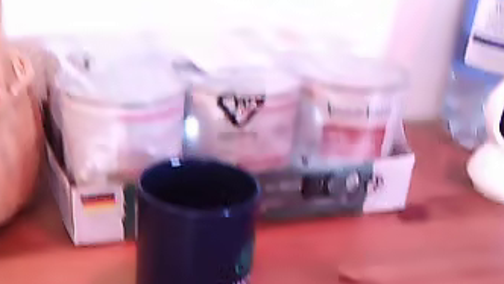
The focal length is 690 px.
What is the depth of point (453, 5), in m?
0.813
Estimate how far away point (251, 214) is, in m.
0.426
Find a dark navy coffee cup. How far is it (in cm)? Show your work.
Pixel: (187, 266)
Edges: (138, 246), (253, 248)
Size in pixels = √((253 − 138)² + (248 − 246)²) = 115 px
Actual size ≈ 7.4 cm
Depth = focal length × actual size ÷ size in pixels = 690 × 7.4 ÷ 115 = 44.4 cm
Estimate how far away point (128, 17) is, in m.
0.733
